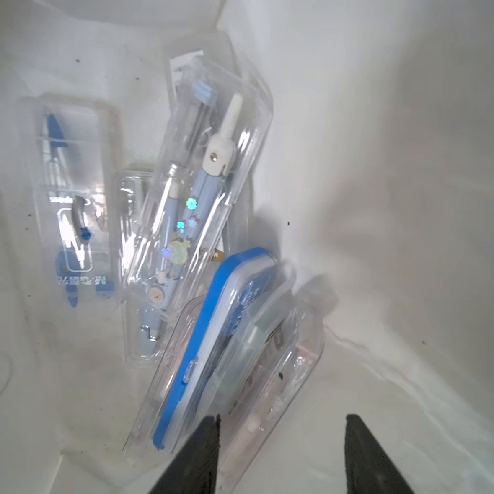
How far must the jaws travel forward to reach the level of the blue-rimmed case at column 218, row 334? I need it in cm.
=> 5.3 cm
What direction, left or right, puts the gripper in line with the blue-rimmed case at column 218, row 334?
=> left
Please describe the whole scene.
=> Several clear plastic cases, some with blue and white items inside, are gathered in a pale container or on a pale surface. They overlap in a loose pile, with one lying apart on the left. Two dark gripper fingers reach in from the bottom edge.
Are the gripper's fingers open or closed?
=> The gripper's fingers are open, with a gap between them.
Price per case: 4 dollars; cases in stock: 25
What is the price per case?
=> The price is 4 dollars per case.
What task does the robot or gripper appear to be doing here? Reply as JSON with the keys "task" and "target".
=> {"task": "reaching in to pick up an item", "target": "clear plastic cases"}
